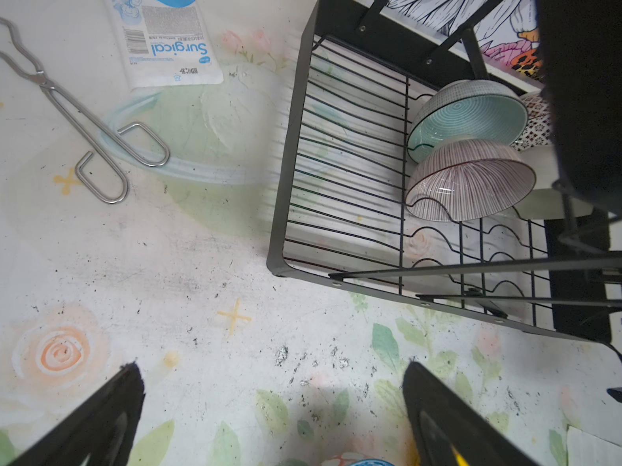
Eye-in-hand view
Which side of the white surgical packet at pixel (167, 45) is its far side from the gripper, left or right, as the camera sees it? left
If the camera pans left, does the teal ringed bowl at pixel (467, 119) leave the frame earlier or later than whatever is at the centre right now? earlier
